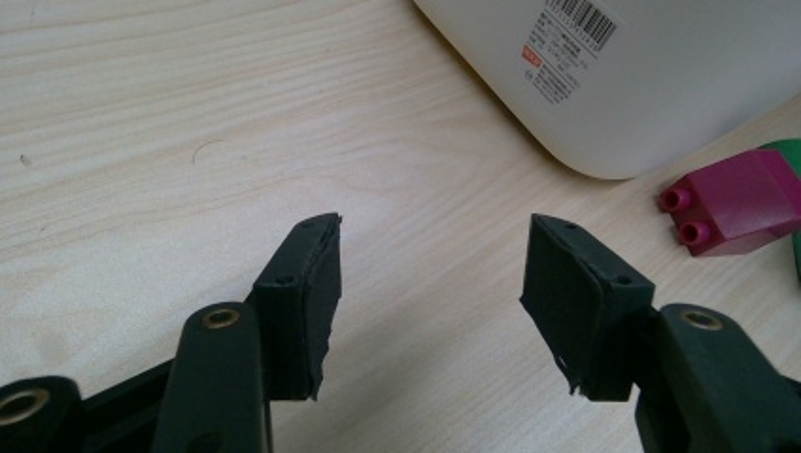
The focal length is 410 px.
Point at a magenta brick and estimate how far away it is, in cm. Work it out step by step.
Location: (732, 202)
Edge pixels: (718, 163), (752, 249)
Size in pixels = sqrt((752 - 718)^2 + (249 - 163)^2) = 92 px
Real size: about 3.7 cm
Depth = focal length * real size / size in pixels = 410 * 3.7 / 92 = 16.5 cm
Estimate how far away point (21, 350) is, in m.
0.109
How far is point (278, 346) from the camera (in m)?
0.071
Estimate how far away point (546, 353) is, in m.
0.134
